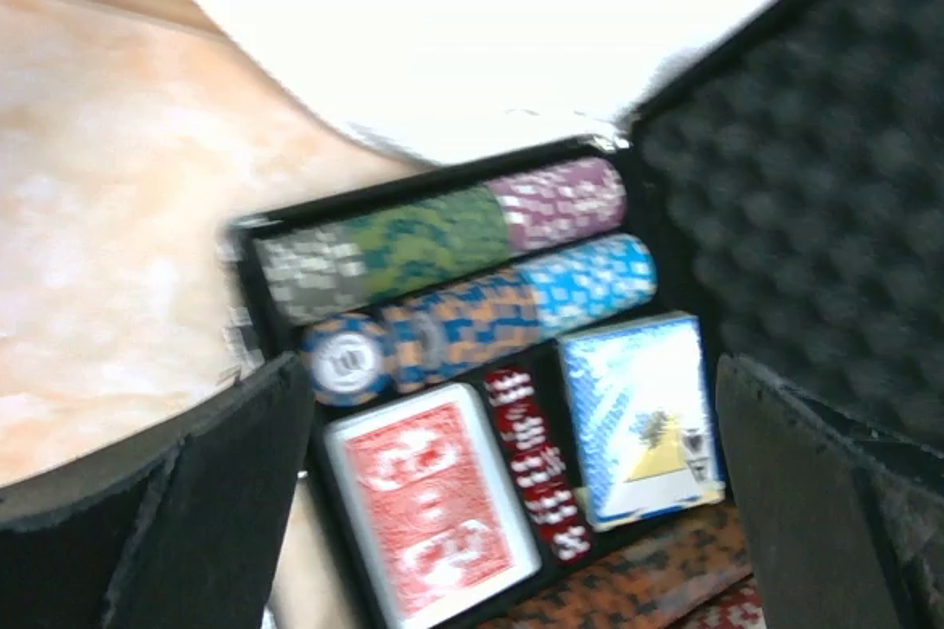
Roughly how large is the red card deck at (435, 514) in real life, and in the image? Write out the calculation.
True size ≈ 9.1 cm
Edge pixels: (394, 404), (469, 605)
Size in the image = √((469 - 394)² + (605 - 404)²) = 215 px
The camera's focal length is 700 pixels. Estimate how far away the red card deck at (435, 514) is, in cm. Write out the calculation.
Distance = focal length × true size / size in the image = 700 × 9.1 / 215 = 29.6 cm
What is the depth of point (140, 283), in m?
0.31
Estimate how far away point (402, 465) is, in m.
0.30
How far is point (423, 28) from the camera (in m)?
0.32
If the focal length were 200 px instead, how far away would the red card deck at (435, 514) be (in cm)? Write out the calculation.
Distance = focal length × true size / size in the image = 200 × 9.1 / 215 = 8.5 cm
